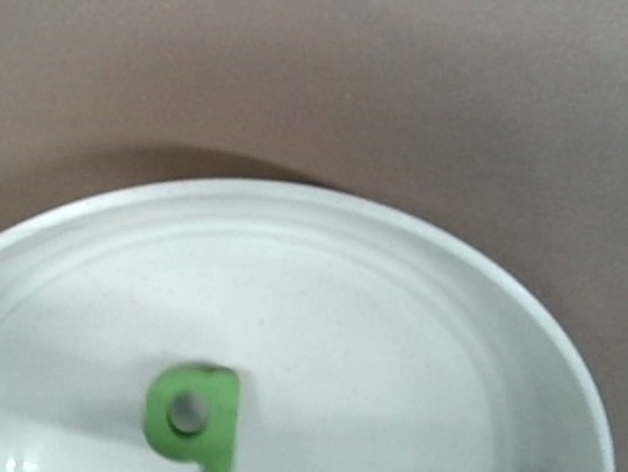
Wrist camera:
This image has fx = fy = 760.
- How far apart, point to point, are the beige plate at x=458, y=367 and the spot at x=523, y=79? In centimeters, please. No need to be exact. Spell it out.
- seven centimetres
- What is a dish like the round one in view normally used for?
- It is normally used for holding or serving food.
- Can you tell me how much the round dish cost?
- I can't tell what it cost from a photo.
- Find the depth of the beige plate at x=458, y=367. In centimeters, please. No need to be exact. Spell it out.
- twenty centimetres
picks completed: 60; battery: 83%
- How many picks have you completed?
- I have completed 60 picks.
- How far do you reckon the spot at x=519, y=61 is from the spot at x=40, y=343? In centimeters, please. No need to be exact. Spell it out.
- thirteen centimetres
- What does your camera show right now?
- I see part of a round white dish on a brownish surface, with a small green piece that has a hole in it lying inside the dish.
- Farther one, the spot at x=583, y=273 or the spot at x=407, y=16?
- the spot at x=583, y=273
